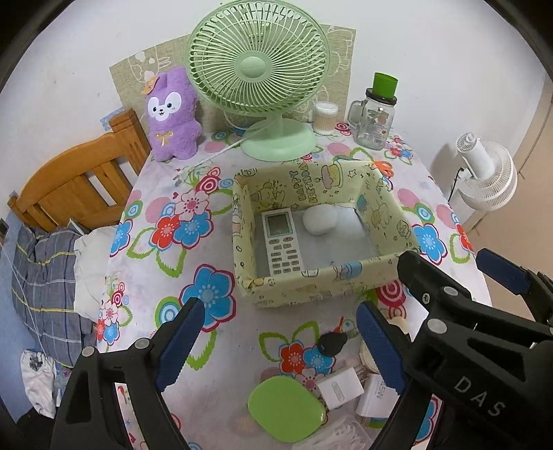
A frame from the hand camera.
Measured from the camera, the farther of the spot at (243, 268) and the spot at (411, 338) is the spot at (411, 338).
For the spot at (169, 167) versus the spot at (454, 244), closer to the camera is the spot at (454, 244).
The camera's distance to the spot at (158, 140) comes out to 38.8 cm.
